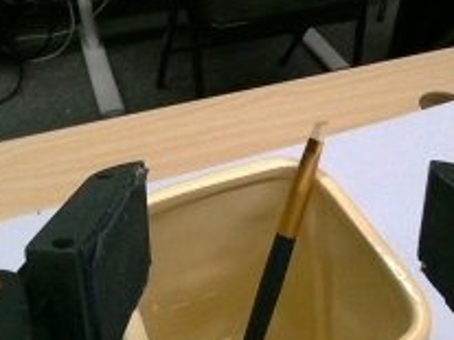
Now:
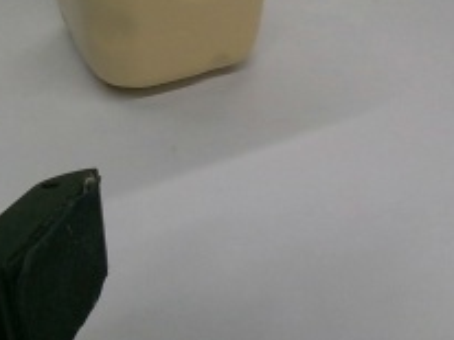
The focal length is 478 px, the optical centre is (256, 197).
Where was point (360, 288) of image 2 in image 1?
out of view
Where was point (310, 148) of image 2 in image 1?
out of view
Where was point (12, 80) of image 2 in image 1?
out of view
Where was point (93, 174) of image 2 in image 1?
on the gripper
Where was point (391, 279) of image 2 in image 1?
out of view
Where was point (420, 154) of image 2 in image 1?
out of view
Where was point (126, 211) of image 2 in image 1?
out of view
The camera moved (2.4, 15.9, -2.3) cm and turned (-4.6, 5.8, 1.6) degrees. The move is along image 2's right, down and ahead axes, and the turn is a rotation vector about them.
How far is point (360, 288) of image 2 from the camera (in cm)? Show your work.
Match in image 1: out of view, so can't triangulate
Depth ≈ 17.0 cm
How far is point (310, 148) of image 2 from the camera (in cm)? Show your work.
Match in image 1: out of view, so can't triangulate
Depth ≈ 21.2 cm
